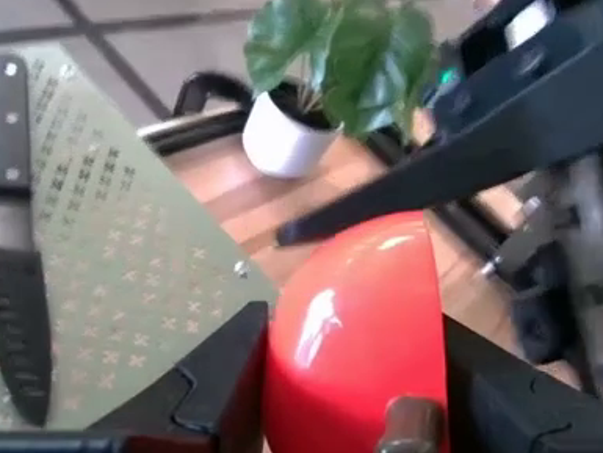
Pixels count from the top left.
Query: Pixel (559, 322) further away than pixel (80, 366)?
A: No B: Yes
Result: A
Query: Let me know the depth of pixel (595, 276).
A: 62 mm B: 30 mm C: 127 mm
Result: C
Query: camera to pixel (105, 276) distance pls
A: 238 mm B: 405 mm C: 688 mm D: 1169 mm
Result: A
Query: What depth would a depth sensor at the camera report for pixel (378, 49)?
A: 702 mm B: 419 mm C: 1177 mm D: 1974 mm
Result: B
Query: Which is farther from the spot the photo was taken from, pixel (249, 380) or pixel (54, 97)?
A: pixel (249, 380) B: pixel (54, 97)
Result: B
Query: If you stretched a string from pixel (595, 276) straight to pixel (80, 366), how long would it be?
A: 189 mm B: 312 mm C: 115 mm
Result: A
